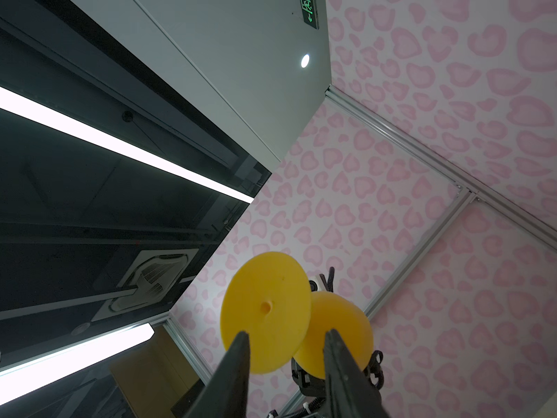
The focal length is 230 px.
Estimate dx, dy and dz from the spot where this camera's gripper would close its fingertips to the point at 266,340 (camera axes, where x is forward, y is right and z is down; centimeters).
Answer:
(6.1, -0.9, 3.0)

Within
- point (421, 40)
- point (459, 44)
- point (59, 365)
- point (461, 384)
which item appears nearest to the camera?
point (459, 44)

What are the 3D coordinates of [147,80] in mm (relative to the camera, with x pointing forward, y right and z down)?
(1911, -1048, -968)

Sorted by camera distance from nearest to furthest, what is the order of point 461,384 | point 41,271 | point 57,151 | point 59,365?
point 59,365, point 461,384, point 57,151, point 41,271

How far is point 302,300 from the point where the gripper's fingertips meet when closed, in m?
0.062

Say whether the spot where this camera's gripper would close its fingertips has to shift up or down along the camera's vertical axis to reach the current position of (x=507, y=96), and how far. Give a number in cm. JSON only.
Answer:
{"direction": "up", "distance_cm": 24.6}

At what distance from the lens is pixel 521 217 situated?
0.629 metres

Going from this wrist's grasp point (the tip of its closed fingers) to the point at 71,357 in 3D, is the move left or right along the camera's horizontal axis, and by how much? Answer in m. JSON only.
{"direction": "left", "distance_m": 0.522}

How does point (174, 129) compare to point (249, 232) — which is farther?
point (174, 129)

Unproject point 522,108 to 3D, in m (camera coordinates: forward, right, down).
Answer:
(0.419, 0.448, -0.173)

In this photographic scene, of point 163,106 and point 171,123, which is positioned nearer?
point 163,106

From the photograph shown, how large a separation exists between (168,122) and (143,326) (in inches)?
76.63

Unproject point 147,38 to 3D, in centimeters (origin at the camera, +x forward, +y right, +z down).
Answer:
(133.4, -73.4, -89.4)

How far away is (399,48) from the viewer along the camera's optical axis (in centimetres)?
51.8

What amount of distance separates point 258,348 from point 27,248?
2.779m

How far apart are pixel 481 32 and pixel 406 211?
469mm

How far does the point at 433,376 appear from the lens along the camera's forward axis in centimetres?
66.9

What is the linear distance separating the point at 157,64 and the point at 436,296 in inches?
70.63

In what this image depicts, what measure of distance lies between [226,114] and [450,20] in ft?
6.318

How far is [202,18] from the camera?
146.8 centimetres

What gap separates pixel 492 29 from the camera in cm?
36.2

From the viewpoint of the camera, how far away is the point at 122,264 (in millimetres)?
2476

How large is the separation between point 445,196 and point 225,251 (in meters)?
0.782

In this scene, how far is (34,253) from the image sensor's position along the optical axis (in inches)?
80.70

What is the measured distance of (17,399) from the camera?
0.503 m

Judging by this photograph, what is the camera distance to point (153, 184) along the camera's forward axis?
113.25 inches

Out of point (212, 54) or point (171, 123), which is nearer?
point (212, 54)
